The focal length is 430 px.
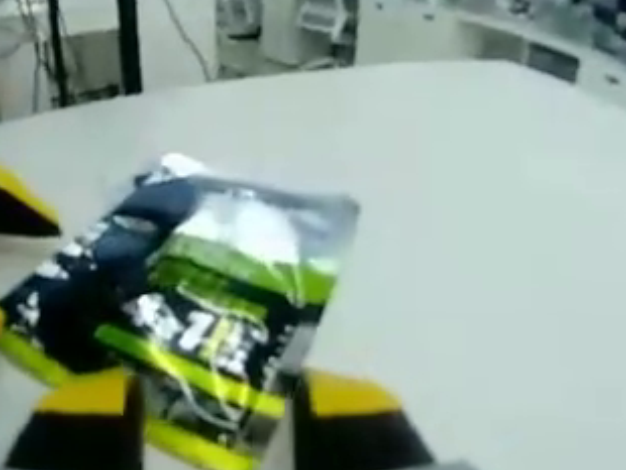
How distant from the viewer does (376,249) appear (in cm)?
21.0

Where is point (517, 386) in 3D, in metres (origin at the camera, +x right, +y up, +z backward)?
(0.083, -0.060, -0.146)

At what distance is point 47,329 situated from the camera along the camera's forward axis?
0.136 metres

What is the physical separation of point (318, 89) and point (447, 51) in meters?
2.272

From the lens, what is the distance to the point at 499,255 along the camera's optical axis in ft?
0.711

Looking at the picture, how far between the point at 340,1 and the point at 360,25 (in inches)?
15.77

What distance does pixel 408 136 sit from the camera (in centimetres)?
34.2

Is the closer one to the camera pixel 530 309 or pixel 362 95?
pixel 530 309

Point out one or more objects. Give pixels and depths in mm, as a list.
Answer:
- pouch (190, 289): 166 mm
- desk (544, 279): 202 mm

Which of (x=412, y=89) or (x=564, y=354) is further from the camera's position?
(x=412, y=89)

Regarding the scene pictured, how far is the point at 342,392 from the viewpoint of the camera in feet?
0.346

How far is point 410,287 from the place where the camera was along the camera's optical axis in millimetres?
189

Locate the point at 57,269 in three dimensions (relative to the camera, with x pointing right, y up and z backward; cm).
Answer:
(-11.1, -1.8, -16.3)

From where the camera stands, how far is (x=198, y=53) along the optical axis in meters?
1.735

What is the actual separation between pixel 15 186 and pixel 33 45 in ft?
4.915

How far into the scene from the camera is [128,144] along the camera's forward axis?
0.914 feet

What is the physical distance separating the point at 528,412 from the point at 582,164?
307 millimetres

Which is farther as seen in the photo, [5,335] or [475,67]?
[475,67]
